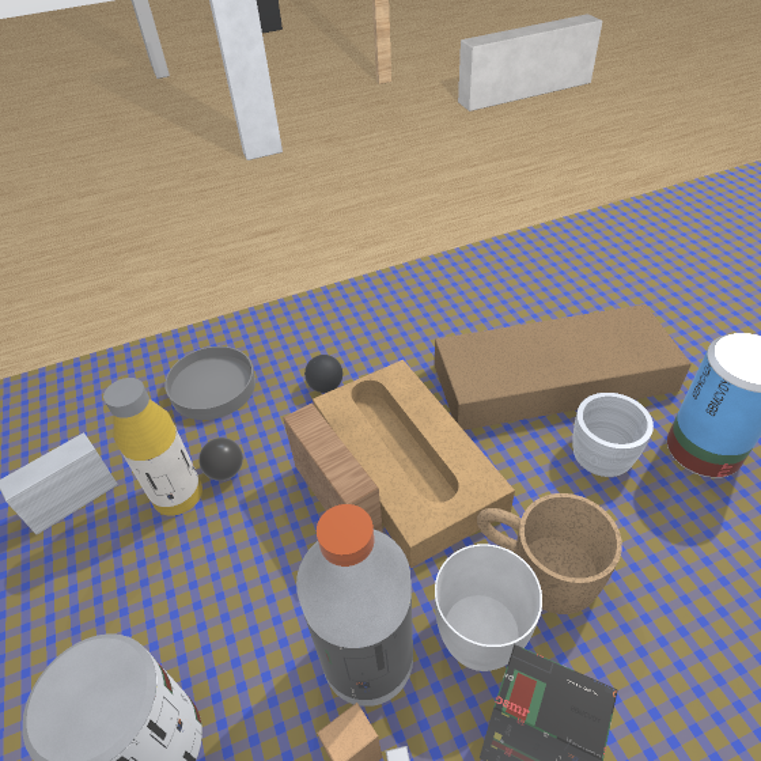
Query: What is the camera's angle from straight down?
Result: Around 43 degrees.
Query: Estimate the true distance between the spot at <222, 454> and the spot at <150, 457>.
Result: Around 7.4 cm.
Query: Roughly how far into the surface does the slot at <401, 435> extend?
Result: Around 2.3 cm.
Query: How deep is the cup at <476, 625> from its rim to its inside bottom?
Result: Around 6.7 cm.
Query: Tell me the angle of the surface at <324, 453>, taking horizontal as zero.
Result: Around 0 degrees.
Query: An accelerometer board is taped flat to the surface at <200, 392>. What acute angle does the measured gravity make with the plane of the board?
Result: Around 90 degrees.
